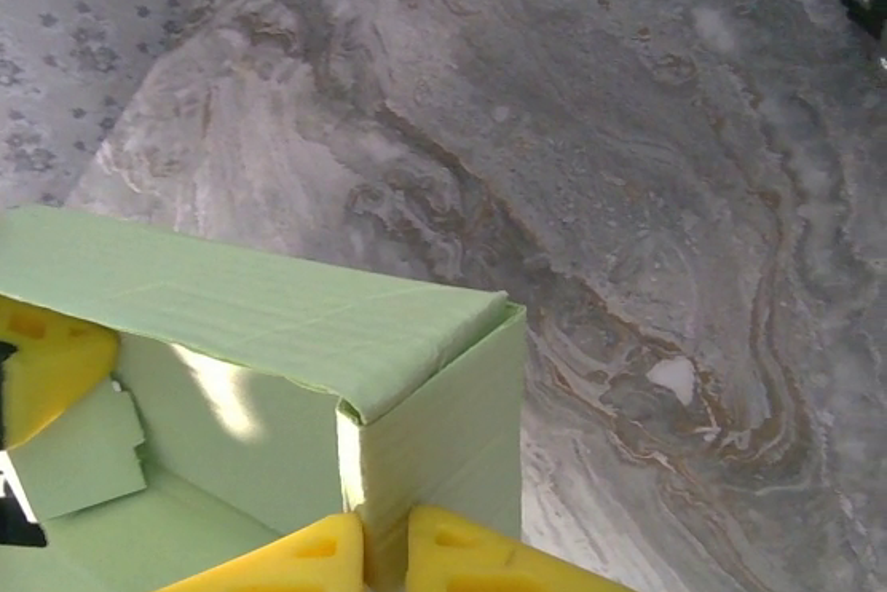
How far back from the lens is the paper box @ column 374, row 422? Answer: 3.2 in
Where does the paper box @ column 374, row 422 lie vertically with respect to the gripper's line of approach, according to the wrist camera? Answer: up 0.9 in
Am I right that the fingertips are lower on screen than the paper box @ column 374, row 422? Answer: yes
